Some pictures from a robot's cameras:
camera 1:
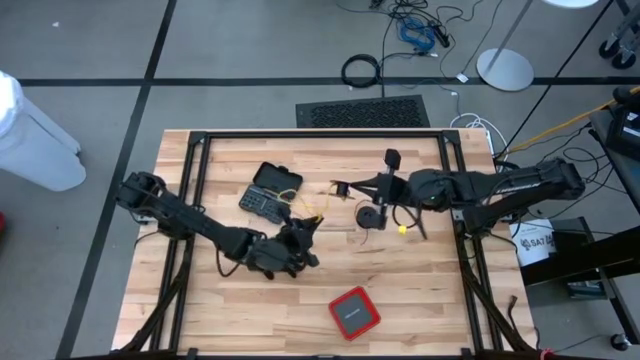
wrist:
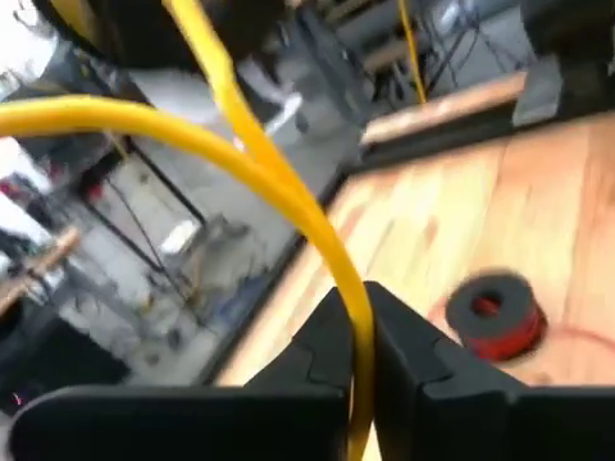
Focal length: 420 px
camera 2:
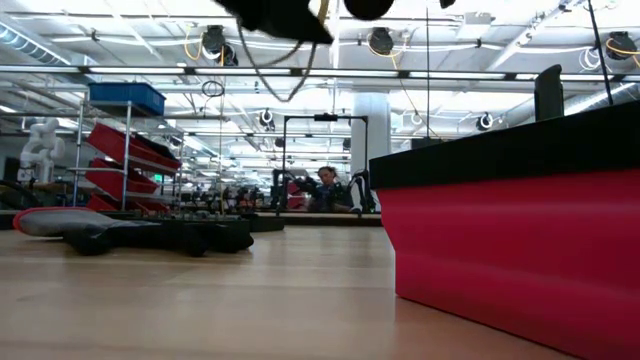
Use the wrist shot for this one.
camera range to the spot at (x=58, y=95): 238 centimetres
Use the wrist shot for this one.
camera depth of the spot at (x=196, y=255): 302 centimetres
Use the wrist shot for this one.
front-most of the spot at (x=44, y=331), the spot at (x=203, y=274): The spot at (x=44, y=331)
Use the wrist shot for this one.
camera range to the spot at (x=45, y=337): 217 centimetres
